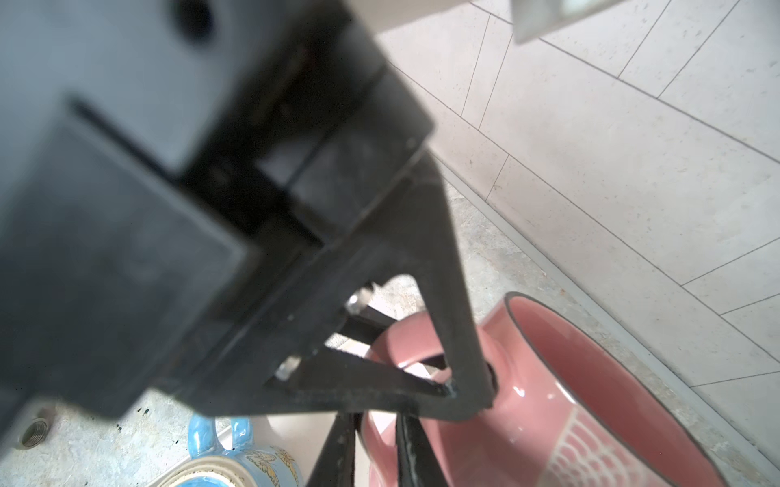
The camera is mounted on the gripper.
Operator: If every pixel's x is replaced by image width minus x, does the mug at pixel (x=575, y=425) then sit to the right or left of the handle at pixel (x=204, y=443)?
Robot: left
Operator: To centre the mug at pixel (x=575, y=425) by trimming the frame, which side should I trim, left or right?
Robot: left
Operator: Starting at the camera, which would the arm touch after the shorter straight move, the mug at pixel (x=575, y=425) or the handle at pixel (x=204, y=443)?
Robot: the mug
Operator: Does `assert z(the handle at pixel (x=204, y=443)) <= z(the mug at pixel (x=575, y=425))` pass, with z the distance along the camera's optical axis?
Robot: no
